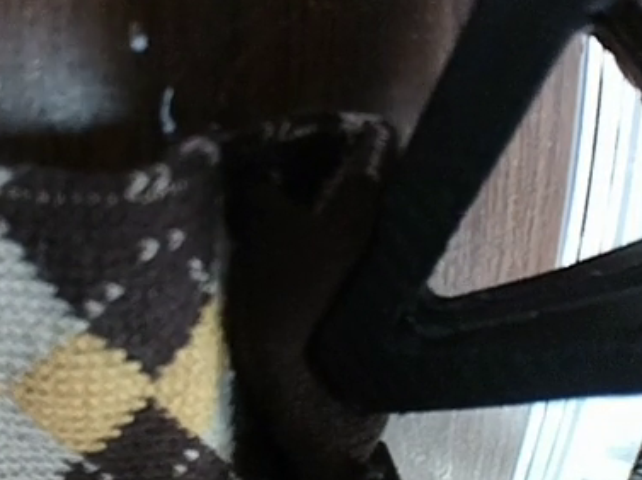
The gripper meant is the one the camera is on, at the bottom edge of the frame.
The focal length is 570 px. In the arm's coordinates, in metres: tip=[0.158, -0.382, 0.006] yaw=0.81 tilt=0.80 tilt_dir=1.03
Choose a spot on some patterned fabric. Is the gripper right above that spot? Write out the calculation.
Patterned fabric: at (2, 375)
Going straight down, the gripper lands at: (314, 453)
Offset right in the image ≈ -0.048 m
Offset up in the image ≈ 0.044 m
Image right, in the arm's axes = (cos(yaw), sin(yaw)) = (cos(0.81), sin(0.81)) = (0.689, 0.724)
Image up, in the arm's axes = (-sin(yaw), cos(yaw)) = (-0.724, 0.689)
Move = offset right × image right + offset up × image up = -0.048 × (0.689, 0.724) + 0.044 × (-0.724, 0.689) = (-0.065, -0.004) m
Goal = tip + move = (0.158, -0.382) + (-0.065, -0.004) = (0.093, -0.386) m
Distance to move = √((-0.065)² + (-0.004)²) = 0.065 m
Lined up (within 0.02 m)? 0.065 ≥ 0.02, so no
